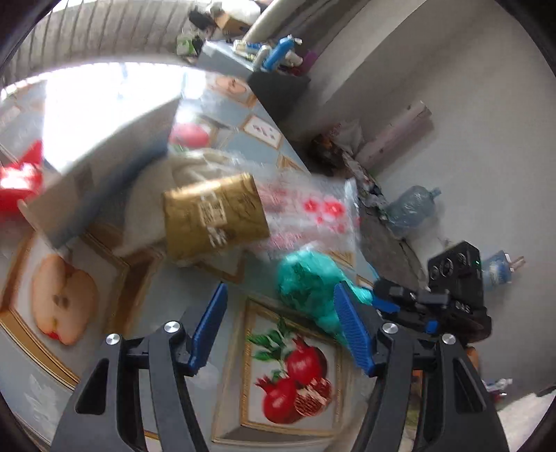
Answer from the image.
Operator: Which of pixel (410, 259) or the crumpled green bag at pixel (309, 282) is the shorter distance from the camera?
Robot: the crumpled green bag at pixel (309, 282)
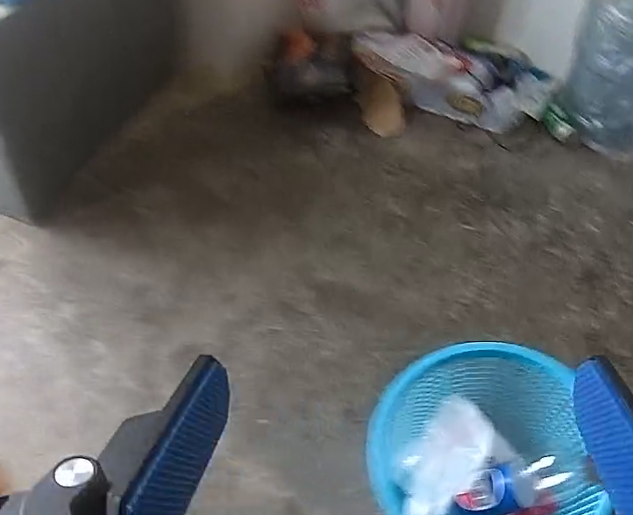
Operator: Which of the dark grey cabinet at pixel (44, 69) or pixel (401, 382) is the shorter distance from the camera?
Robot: pixel (401, 382)
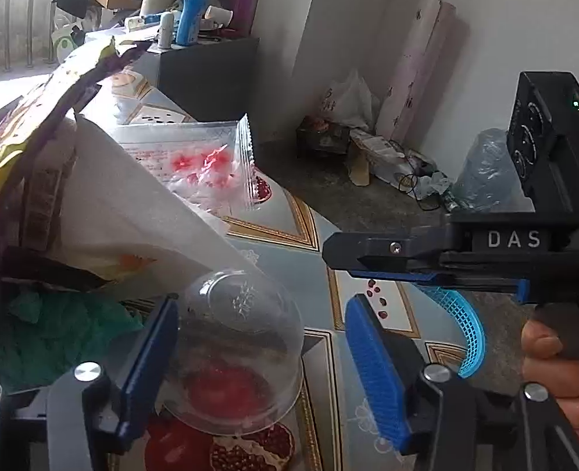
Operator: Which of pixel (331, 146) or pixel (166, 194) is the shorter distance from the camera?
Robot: pixel (166, 194)
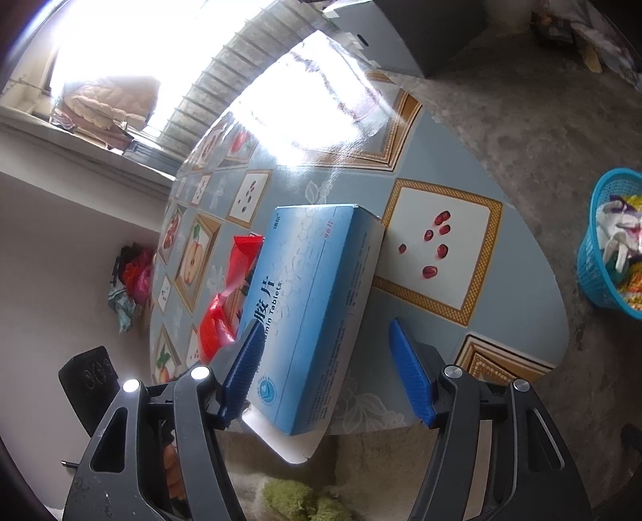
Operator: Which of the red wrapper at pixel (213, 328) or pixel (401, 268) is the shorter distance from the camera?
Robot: pixel (401, 268)
